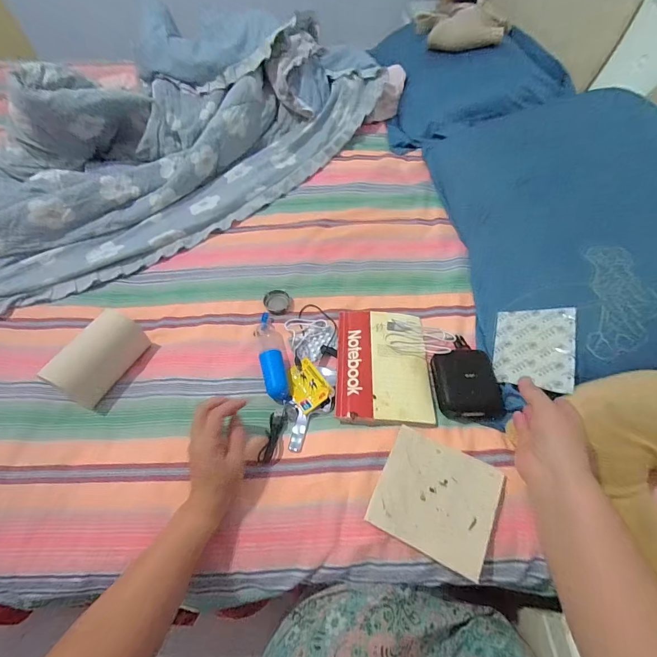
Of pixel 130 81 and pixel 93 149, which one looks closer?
pixel 93 149

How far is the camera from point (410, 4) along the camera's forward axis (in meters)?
1.672

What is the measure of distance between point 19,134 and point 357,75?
2.602 feet

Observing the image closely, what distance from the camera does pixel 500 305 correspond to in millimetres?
556

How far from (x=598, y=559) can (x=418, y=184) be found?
759 mm

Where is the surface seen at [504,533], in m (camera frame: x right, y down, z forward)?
(0.217, 0.252, 0.407)

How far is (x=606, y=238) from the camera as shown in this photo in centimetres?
50.6

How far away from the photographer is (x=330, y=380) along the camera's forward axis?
0.519 m

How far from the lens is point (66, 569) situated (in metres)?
0.408

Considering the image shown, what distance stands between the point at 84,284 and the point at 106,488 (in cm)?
40.0

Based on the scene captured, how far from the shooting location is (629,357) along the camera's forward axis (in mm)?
441

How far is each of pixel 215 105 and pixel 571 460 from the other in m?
0.987

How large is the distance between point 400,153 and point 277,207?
0.378 metres

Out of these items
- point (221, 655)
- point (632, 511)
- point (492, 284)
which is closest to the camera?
point (632, 511)

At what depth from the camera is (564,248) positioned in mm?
543

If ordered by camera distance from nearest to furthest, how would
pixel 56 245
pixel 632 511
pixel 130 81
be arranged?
1. pixel 632 511
2. pixel 56 245
3. pixel 130 81

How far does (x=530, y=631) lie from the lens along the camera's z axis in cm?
44.3

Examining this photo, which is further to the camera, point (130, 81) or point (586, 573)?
point (130, 81)

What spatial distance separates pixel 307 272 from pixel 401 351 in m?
0.246

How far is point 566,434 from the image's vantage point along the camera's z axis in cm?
30.9

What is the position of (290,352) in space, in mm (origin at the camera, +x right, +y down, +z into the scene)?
(-60, 41, 550)

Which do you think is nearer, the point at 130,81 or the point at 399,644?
the point at 399,644

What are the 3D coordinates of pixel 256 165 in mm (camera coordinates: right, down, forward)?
(-168, -380, 825)
